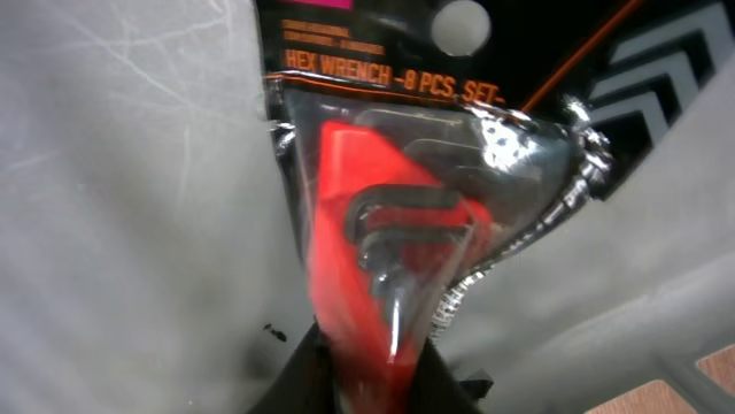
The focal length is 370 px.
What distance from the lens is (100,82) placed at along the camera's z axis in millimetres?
83

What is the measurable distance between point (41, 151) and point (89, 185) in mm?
12

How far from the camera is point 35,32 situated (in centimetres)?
8.1

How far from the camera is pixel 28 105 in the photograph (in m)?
0.083

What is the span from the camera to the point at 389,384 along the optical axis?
0.074 m

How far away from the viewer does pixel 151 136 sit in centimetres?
8.9

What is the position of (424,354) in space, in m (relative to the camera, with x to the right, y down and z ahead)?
(0.011, 0.028, 0.072)

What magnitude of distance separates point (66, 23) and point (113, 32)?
0.45 inches

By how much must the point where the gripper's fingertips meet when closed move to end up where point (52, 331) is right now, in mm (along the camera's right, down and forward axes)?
(-90, 2, 10)

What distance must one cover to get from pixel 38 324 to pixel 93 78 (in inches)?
2.84

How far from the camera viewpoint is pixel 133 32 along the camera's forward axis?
0.080 m

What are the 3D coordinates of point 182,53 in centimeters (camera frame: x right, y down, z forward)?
(-4.2, -3.5, 8.3)

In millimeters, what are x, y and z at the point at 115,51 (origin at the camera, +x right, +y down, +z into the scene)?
(-56, -35, 81)

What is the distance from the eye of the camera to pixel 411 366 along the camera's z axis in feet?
0.231

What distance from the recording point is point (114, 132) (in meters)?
0.088

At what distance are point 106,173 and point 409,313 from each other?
0.080 m

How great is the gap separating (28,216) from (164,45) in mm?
55

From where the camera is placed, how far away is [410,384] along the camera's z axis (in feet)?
0.225

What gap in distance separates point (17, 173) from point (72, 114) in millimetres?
21
